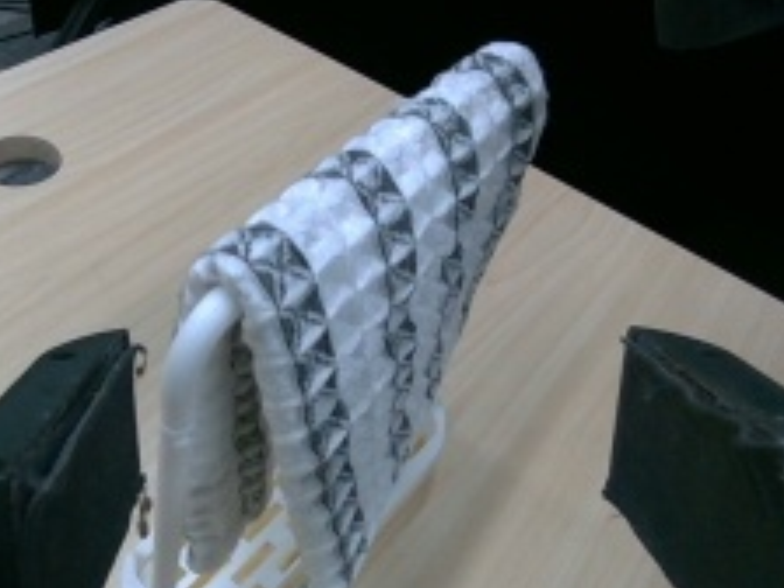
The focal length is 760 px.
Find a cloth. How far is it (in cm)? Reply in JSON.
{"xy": [351, 264], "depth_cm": 16.1}
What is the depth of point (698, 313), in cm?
45.6
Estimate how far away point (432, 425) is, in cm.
34.3
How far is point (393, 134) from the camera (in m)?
0.179
